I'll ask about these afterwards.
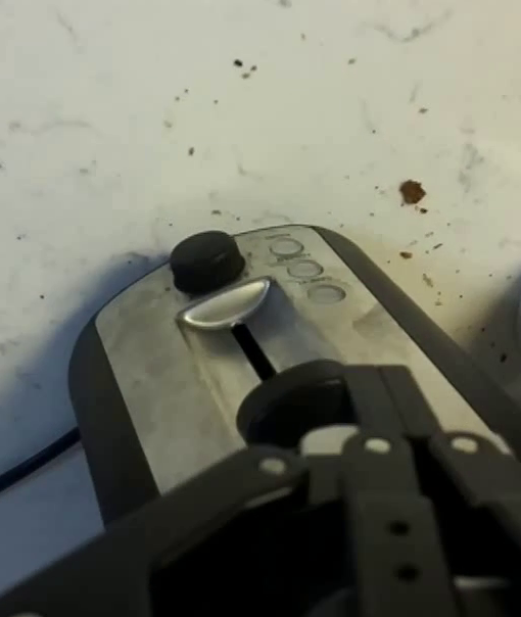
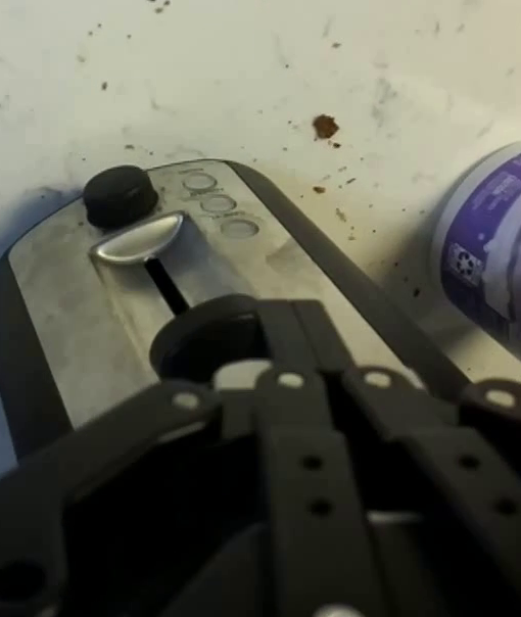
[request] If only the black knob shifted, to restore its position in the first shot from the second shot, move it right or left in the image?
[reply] Right
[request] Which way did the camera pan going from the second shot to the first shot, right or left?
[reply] Left
